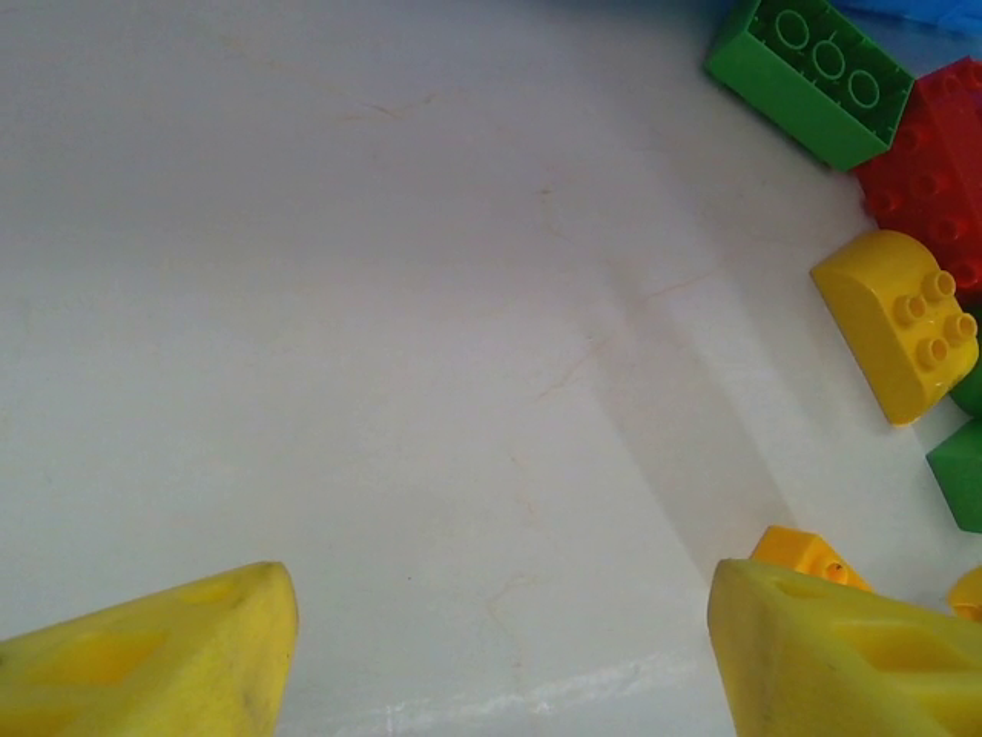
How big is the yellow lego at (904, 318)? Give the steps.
Physical span: about 6.0 cm
Endpoints: (860, 236), (944, 393)
Span in pixels = sqrt((944 - 860)^2 + (393 - 236)^2) = 178 px
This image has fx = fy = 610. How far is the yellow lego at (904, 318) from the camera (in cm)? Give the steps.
Distance = focal length * physical span / span in pixels = 610 * 6.0 / 178 = 20.6 cm
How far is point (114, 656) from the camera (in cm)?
7.3
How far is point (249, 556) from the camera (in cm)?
14.4
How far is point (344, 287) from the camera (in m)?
0.158
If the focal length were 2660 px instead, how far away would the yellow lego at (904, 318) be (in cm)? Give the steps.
Distance = focal length * physical span / span in pixels = 2660 * 6.0 / 178 = 89.7 cm
